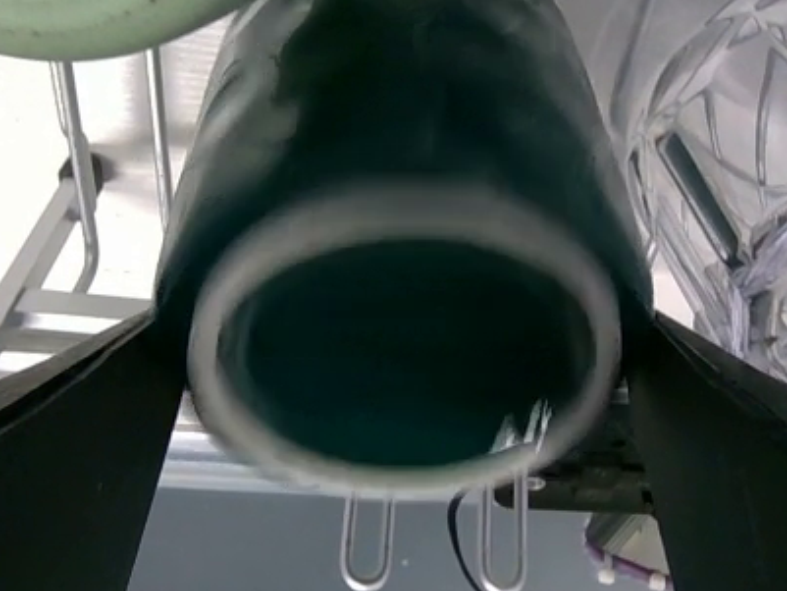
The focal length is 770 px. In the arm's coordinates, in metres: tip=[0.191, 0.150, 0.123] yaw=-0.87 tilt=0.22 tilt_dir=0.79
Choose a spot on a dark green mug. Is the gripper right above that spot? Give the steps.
Dark green mug: pixel (403, 279)
Going straight down, the gripper lands at: (402, 323)
Offset right in the image ≈ 0.001 m
Offset up in the image ≈ 0.026 m
Image right, in the arm's axes = (cos(yaw), sin(yaw)) = (cos(-0.87), sin(-0.87)) = (0.645, -0.764)
Image up, in the arm's axes = (-sin(yaw), cos(yaw)) = (0.764, 0.645)
Move = offset right · image right + offset up · image up = 0.001 · (0.645, -0.764) + 0.026 · (0.764, 0.645) = (0.021, 0.016) m
Goal = tip + move = (0.191, 0.150) + (0.021, 0.016) = (0.212, 0.166) m
Distance to move = √(0.021² + 0.016²) = 0.026 m
Lined up (within 0.02 m)? 0.026 ≥ 0.02, so no
